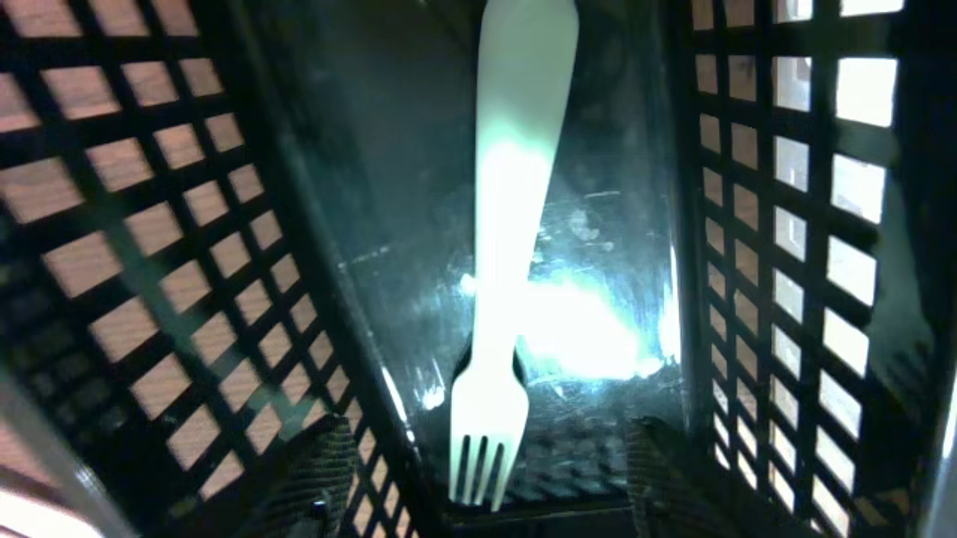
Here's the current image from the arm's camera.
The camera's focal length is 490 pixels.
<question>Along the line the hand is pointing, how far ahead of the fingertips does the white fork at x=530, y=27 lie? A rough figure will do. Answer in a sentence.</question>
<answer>The forward distance from the fingertips along the gripper's pointing direction to the white fork at x=530, y=27 is 5 cm.</answer>
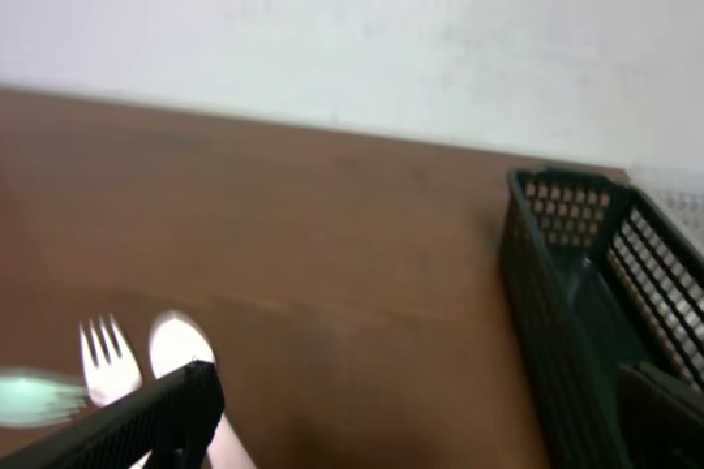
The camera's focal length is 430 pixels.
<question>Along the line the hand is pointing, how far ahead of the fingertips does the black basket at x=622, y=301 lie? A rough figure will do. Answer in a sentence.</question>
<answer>The forward distance from the fingertips along the gripper's pointing direction to the black basket at x=622, y=301 is 24 cm.</answer>
